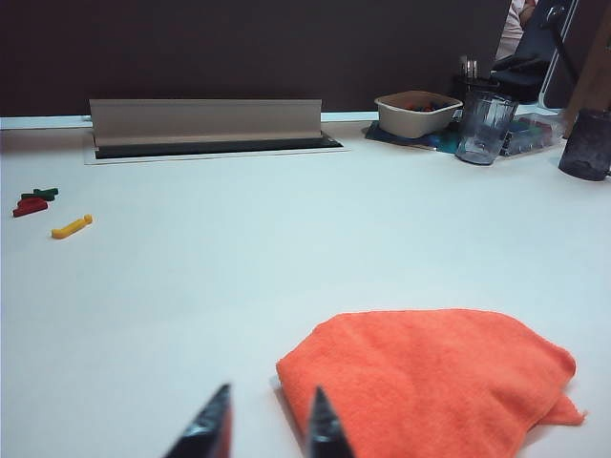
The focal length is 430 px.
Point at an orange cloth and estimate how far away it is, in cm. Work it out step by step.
Location: (421, 384)
Edges: (282, 383), (565, 383)
Size in pixels = 565 - 282 = 283 px
Real size ≈ 19.5 cm
Distance from the camera = focal length * real size / size in pixels = 430 * 19.5 / 283 = 29.6 cm
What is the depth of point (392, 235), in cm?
47.6
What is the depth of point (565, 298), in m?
0.405
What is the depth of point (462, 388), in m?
0.267
